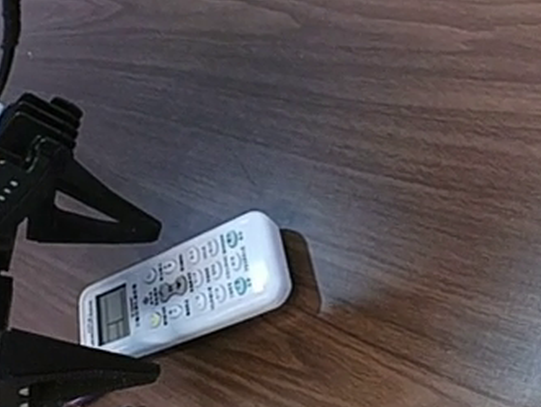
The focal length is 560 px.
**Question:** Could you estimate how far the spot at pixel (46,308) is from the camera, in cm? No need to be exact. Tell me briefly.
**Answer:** The camera is separated from the spot at pixel (46,308) by 36 cm.

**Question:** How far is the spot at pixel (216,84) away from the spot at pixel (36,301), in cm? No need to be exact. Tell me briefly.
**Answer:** From the spot at pixel (216,84) to the spot at pixel (36,301) it is 20 cm.

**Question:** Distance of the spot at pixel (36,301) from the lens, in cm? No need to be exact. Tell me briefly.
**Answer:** The spot at pixel (36,301) appears at a camera distance of 37 cm.

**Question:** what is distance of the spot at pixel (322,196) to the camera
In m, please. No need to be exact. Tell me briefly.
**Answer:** From the viewpoint of this photo, the spot at pixel (322,196) is 0.28 m away.

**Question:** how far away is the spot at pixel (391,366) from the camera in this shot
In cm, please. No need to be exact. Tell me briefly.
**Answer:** Along the camera's viewing axis, the spot at pixel (391,366) is 23 cm out.

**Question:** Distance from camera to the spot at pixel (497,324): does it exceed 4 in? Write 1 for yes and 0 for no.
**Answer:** 1

